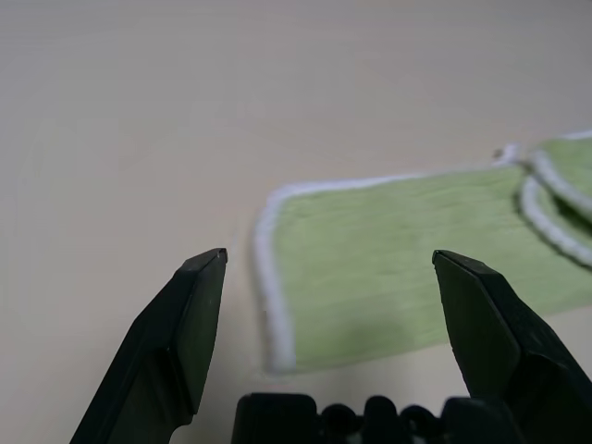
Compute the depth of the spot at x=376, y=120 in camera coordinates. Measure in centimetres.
about 32.0 centimetres
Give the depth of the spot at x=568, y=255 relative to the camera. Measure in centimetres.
about 24.1 centimetres
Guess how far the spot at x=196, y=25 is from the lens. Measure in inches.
about 15.4 inches
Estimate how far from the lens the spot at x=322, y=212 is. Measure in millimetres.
about 241 millimetres
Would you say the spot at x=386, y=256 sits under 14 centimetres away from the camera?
no
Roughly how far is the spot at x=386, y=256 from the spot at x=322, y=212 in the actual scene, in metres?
about 0.050 metres
